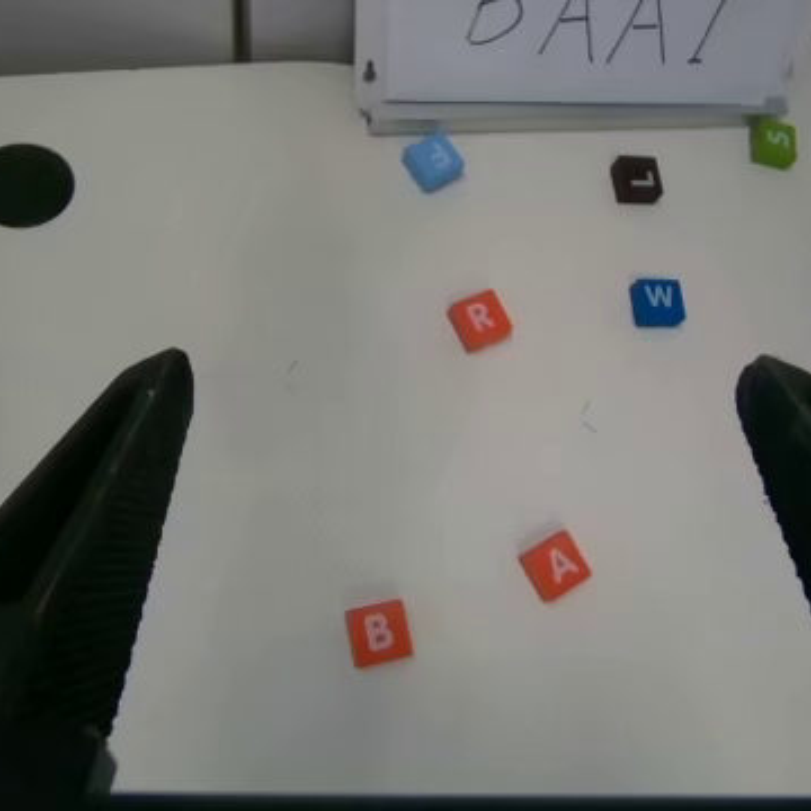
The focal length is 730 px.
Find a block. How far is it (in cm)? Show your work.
Pixel: (555, 564)
Edge pixels: (532, 580), (578, 552)
Size in the image = √((578 − 532)² + (580 − 552)²) = 54 px
Physical size ≈ 3.1 cm
Distance = focal length × physical size ÷ size in the image = 730 × 3.1 ÷ 54 = 41.9 cm
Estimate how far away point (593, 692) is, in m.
0.404
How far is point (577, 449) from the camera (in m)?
0.450
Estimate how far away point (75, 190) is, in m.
0.437
